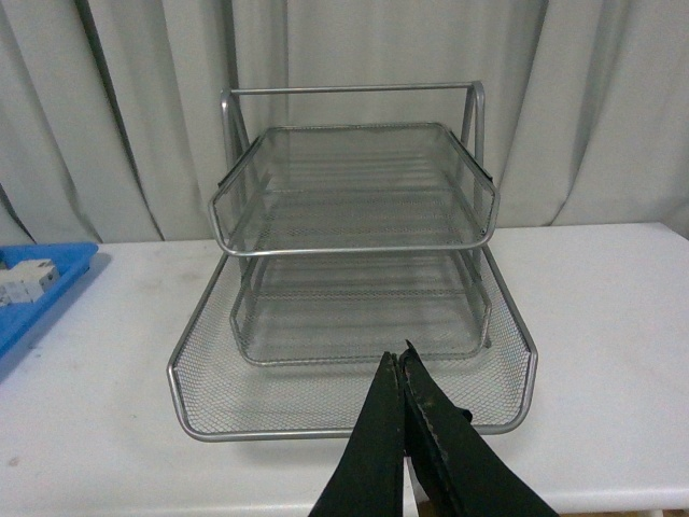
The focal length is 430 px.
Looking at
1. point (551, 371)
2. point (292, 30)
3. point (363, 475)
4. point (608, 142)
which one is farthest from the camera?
point (608, 142)

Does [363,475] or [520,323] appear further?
[520,323]

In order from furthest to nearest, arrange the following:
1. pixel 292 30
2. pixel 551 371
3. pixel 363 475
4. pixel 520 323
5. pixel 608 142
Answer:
pixel 608 142 → pixel 292 30 → pixel 551 371 → pixel 520 323 → pixel 363 475

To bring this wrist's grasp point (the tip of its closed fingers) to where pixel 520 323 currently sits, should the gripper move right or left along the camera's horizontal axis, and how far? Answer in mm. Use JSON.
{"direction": "right", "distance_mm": 128}

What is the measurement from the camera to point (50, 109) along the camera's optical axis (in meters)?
0.59

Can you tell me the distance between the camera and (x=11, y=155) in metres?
0.64

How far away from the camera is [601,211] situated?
70.8 cm

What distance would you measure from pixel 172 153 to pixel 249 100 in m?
0.15

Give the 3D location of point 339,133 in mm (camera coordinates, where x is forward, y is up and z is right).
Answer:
(632, 193, -8)

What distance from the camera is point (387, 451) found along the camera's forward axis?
0.07m

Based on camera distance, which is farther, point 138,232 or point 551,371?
point 138,232

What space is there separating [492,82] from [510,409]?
1.530 feet

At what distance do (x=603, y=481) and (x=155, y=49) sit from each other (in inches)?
27.07

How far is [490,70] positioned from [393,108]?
13.9cm

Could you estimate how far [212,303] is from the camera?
403 mm

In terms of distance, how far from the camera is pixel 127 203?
27.01 inches

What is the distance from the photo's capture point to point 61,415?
425 mm

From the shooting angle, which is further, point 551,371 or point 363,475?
point 551,371

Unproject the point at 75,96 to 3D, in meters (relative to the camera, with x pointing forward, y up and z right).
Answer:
(0.585, 0.231, -0.371)

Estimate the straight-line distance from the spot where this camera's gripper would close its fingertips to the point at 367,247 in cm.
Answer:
27.3

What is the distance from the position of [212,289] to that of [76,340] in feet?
0.80

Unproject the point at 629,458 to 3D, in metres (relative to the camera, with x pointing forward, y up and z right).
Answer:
(0.365, -0.167, 0.244)

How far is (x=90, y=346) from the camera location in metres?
0.51

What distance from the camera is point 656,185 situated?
2.230 ft

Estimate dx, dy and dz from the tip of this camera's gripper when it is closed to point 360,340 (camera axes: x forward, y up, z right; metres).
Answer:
(0.400, -0.067, 0.010)

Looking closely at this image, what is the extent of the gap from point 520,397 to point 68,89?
663 mm

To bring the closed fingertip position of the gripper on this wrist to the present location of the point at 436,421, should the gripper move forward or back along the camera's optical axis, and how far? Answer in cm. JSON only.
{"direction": "back", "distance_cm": 2.7}
